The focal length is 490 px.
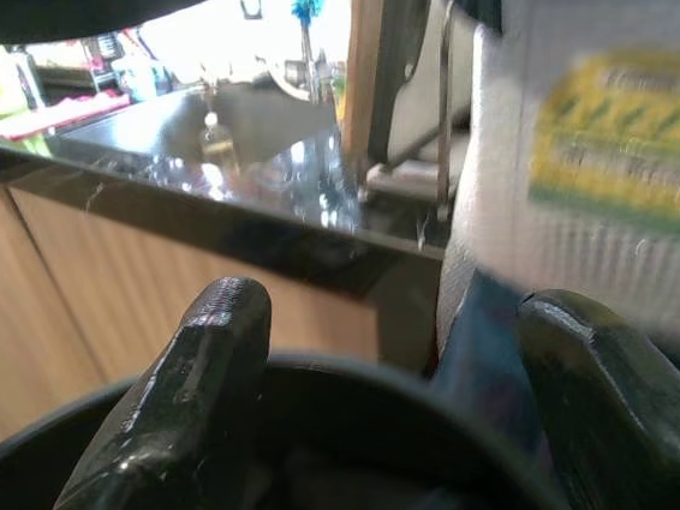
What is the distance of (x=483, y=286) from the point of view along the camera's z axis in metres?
0.381

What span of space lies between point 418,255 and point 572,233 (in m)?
0.236

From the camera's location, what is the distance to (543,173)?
0.254 metres

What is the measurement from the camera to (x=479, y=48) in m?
0.257

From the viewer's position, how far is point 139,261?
2.890 ft

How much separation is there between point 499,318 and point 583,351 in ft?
1.016

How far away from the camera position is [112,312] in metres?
1.032

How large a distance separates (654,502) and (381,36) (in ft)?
1.367

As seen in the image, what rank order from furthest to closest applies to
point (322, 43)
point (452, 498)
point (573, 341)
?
point (322, 43), point (452, 498), point (573, 341)

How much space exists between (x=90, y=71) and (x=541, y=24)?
4.221ft

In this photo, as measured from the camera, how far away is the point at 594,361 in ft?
0.236

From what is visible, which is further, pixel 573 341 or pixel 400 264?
pixel 400 264

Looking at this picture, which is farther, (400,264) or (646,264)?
(400,264)

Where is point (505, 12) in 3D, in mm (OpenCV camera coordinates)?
(78, -114, 227)

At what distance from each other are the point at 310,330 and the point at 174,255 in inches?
11.61

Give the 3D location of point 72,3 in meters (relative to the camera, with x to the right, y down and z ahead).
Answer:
(-0.081, -0.076, 0.150)

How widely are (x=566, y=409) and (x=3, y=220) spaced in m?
1.256

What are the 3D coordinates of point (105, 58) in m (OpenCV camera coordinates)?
(-0.583, -0.489, 1.228)

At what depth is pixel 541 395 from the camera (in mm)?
93

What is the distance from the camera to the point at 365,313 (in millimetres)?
581

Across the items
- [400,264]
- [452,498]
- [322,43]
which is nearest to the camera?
[452,498]

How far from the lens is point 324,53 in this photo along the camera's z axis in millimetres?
935

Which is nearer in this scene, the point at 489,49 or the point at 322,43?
the point at 489,49
